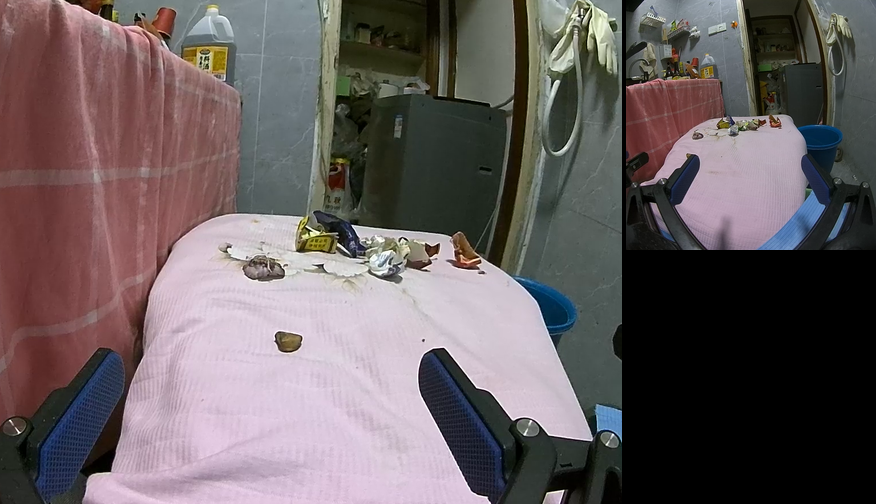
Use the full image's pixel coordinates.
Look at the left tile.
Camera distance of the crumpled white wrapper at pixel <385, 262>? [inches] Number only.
15.4
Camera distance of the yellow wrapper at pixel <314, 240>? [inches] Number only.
18.5
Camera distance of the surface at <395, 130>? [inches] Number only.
54.3
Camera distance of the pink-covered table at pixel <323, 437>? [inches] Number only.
7.3
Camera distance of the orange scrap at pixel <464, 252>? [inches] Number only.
18.0
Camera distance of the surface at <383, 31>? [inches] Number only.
76.1
